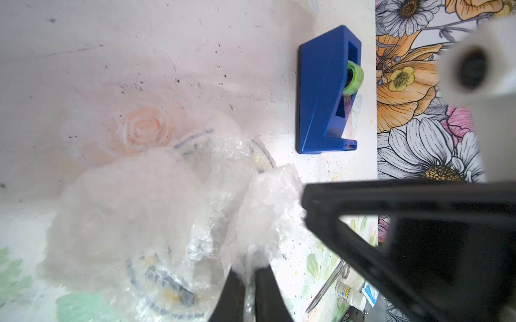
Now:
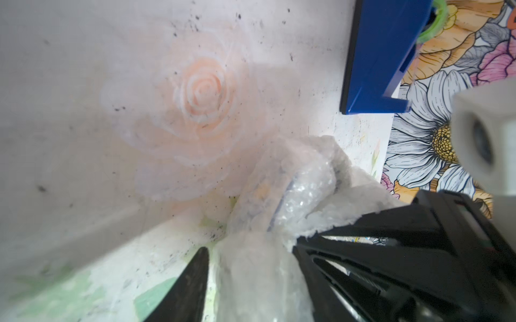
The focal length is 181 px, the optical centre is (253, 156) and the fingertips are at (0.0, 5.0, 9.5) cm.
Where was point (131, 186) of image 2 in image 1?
[72, 192]
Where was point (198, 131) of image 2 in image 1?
[137, 155]
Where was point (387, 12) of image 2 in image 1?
[318, 74]
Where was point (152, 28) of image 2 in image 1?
[104, 89]
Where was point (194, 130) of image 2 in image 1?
[134, 155]
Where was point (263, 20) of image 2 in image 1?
[200, 82]
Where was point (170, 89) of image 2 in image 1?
[115, 126]
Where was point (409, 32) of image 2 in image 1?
[334, 87]
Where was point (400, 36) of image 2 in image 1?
[329, 90]
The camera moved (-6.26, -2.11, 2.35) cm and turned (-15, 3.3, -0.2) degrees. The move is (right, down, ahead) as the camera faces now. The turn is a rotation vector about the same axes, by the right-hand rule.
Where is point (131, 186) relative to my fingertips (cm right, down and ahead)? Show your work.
Same point in image 1: (72, 192)
Lens distortion: small
With the camera's turn undone = (72, 192) rotated by (15, -3.3, 0.2) degrees = (53, 144)
Parallax in x = 53 - 131 = -78 px
Pixels from centre = 53 - 253 = -200 px
Depth = (focal length * move right - pixels from centre * move ahead) / parallax = (181 * (-6.26) - (-200) * 2.35) / (-78) = (-1133.06 - (-470)) / (-78) = -663.06 / (-78) = 8.5 cm
Right of the camera = (x - centre x) * depth / focal length = (131 - 253) * 8.5 / 181 = -5.7 cm
Down from the camera = (y - centre y) * depth / focal length = (186 - 156) * 8.5 / 181 = 1.4 cm
From the fingertips = (right, down, depth) - fingertips = (-5.7, 1.4, 8.5) - (0.0, 5.0, 9.5) = (-5.7, -3.6, -1.0) cm
Would closing now pinch that exact spot? no
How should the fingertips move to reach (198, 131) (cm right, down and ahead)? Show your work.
Same point in image 1: (137, 155)
Lens distortion: small
With the camera's turn undone = (137, 155) rotated by (15, -3.3, 0.2) degrees = (117, 105)
Parallax in x = 117 - 198 = -81 px
Pixels from centre = 117 - 253 = -136 px
Depth = (focal length * move right - pixels from centre * move ahead) / parallax = (181 * (-6.26) - (-136) * 2.35) / (-81) = (-1133.06 - (-319.6)) / (-81) = -813.46 / (-81) = 10.0 cm
Right of the camera = (x - centre x) * depth / focal length = (198 - 253) * 10.0 / 181 = -3.0 cm
Down from the camera = (y - centre y) * depth / focal length = (131 - 156) * 10.0 / 181 = -1.4 cm
From the fingertips = (right, down, depth) - fingertips = (-3.0, -1.4, 10.0) - (0.0, 5.0, 9.5) = (-3.0, -6.4, 0.5) cm
Would closing now pinch that exact spot? no
